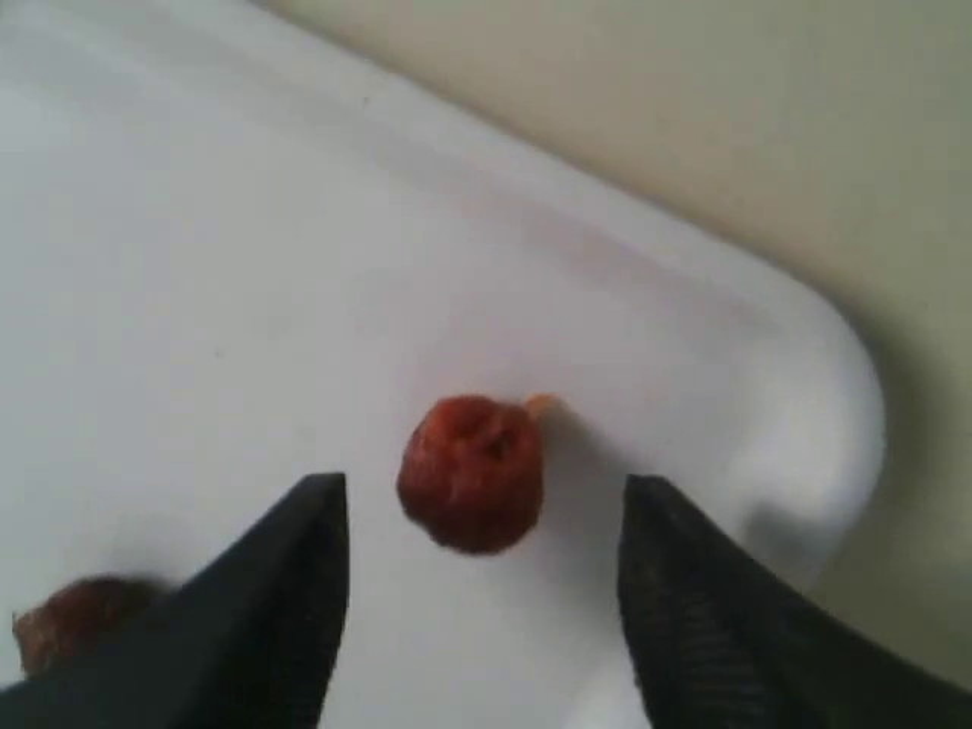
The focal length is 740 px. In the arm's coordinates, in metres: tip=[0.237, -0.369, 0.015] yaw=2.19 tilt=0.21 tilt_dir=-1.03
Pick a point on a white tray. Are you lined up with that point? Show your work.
White tray: at (268, 251)
Going straight down, the gripper lands at: (499, 511)
Error right in the image ≈ -0.049 m
Error up in the image ≈ 0.037 m
Image right, in the arm's axes = (cos(yaw), sin(yaw)) = (cos(2.19), sin(2.19)) = (-0.580, 0.814)
Image up, in the arm's axes = (-sin(yaw), cos(yaw)) = (-0.814, -0.580)
Move = error right × image right + error up × image up = -0.049 × (-0.580, 0.814) + 0.037 × (-0.814, -0.580) = (-0.002, -0.061) m
Target = tip + move = (0.237, -0.369) + (-0.002, -0.061) = (0.235, -0.430) m
Distance to move = √((-0.002)² + (-0.061)²) = 0.061 m
Lined up (within 0.02 m)? 0.061 ≥ 0.02, so no
